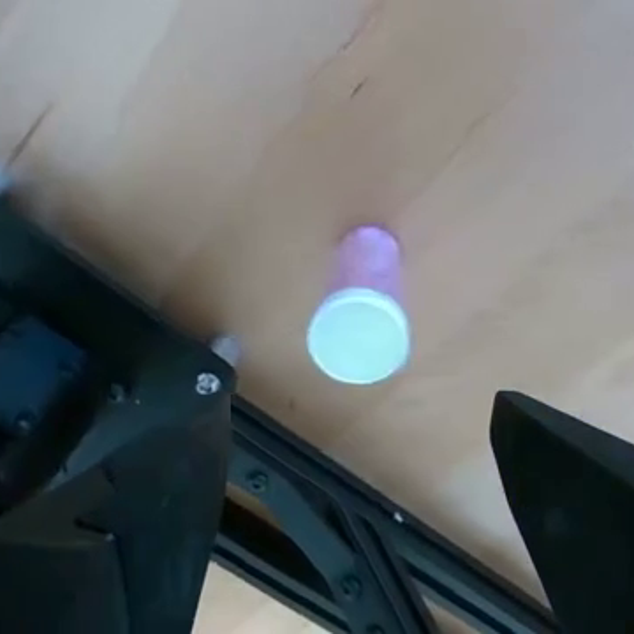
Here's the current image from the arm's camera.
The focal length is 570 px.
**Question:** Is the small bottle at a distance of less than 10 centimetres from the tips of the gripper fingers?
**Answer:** yep

